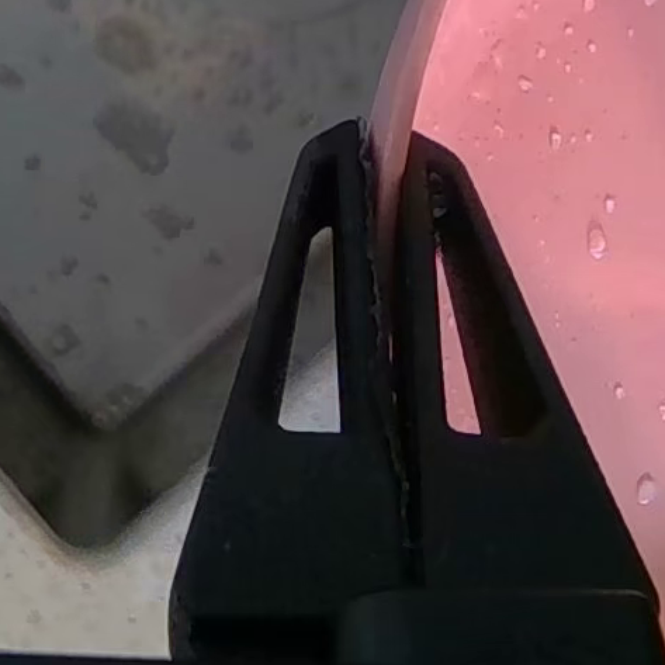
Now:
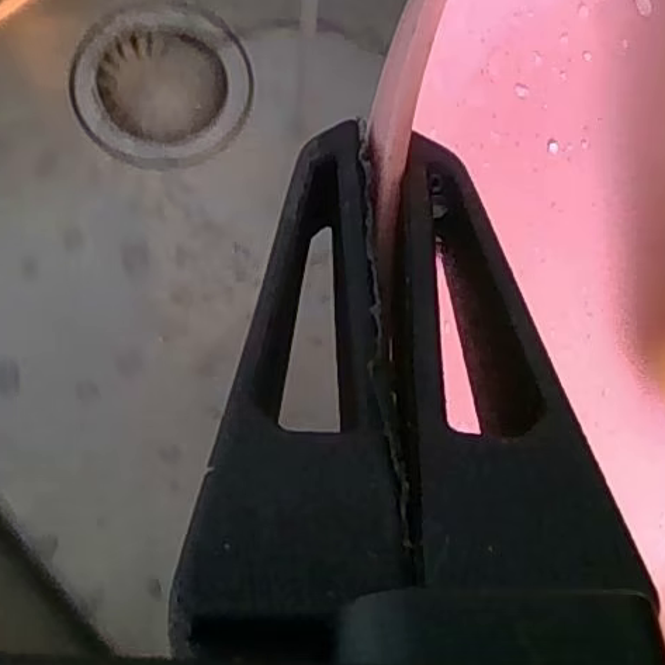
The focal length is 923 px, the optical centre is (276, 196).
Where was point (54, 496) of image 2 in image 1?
[7, 245]
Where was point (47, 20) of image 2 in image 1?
out of view
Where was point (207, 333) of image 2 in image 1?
[167, 94]
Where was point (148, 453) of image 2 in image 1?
[104, 209]
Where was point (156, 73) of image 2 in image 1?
out of view
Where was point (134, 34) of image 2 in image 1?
out of view
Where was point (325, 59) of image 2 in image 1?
out of view
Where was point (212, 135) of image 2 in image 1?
out of view
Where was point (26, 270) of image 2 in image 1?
out of view
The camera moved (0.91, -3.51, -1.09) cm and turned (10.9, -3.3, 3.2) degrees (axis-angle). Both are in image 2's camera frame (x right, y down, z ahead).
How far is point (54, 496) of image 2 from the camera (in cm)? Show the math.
Same point in image 1: (7, 245)
Lens distortion: small
Corrected for the turn = (7, 245) rotated by (-10.9, 3.3, -3.2) degrees = (65, 437)
Shift in y = 437 − 496 = -59 px
Pixels from centre = 437 − 196 = 241 px
Depth = (focal length × move down − pixels from centre × move ahead) ÷ shift = (923 × (-3.51) − 241 × (-1.09)) ÷ (-59) = (-3239.73 − (-262.69)) ÷ (-59) = -2977.04 ÷ (-59) = 50.5 cm
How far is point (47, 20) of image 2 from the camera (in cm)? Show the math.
Same point in image 1: out of view, so can't triangulate
Estimated depth ≈ 61.9 cm
